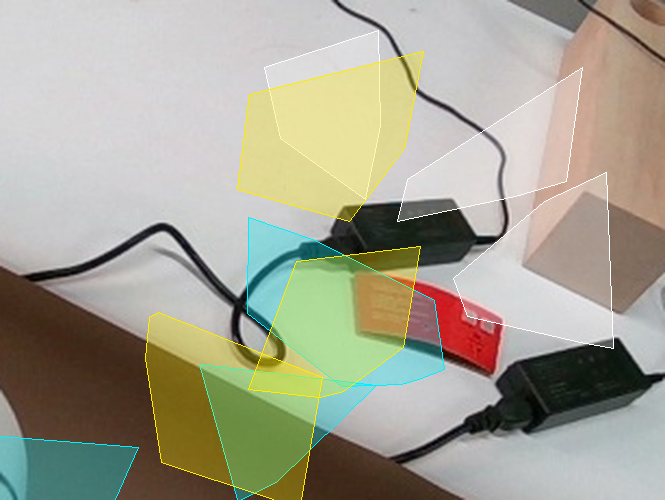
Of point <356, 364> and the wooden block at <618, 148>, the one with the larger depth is the wooden block at <618, 148>.
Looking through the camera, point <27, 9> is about 69.8cm away.
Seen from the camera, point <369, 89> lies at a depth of 80.6cm.
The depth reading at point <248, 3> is 82.7cm.
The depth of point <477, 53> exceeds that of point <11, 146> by 33.5cm.
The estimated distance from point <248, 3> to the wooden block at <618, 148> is 36.8cm.
